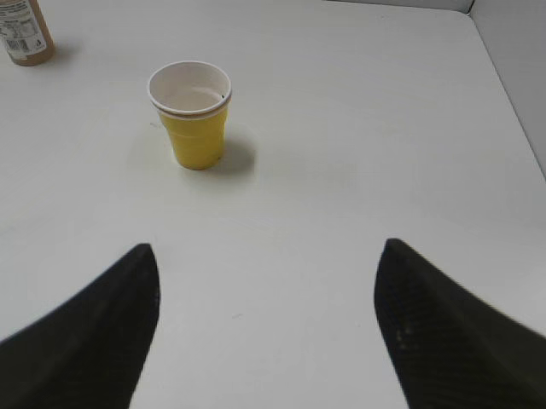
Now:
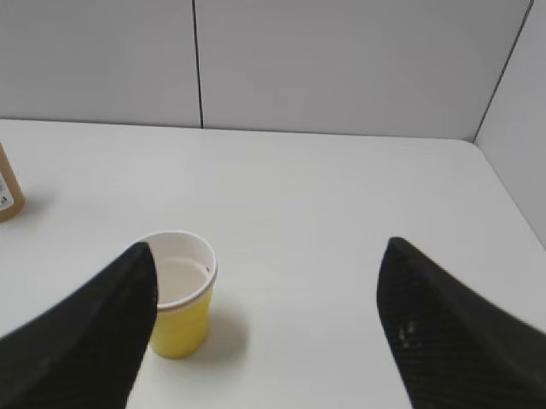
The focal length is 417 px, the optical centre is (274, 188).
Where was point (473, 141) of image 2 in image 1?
[468, 12]
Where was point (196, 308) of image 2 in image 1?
[212, 121]
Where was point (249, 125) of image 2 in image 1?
out of view
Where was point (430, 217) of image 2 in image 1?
[417, 78]
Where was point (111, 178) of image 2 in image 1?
[129, 33]
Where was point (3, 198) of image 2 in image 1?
[38, 42]
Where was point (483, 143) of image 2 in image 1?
[477, 15]
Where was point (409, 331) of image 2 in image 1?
on the gripper
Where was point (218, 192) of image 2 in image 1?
[228, 50]
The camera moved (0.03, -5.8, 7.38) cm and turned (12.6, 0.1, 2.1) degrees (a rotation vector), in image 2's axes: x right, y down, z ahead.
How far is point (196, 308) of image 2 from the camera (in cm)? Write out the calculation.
Match in image 1: (212, 121)
Lens distortion: small
With the camera's turn undone = (212, 121) rotated by (-12.6, -0.1, -2.1) degrees = (211, 216)
Shift in y = 216 − 308 = -92 px
Pixels from centre = 216 − 188 = 28 px
Depth = (focal length × move down − pixels from centre × move ahead) / shift = (417 × (-5.8) − 28 × 7.38) / (-92) = (-2418.6 − 206.64) / (-92) = -2625.24 / (-92) = 28.5 cm
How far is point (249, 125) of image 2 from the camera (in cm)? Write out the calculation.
Match in image 1: out of view, so can't triangulate
Estimated depth ≈ 59.2 cm
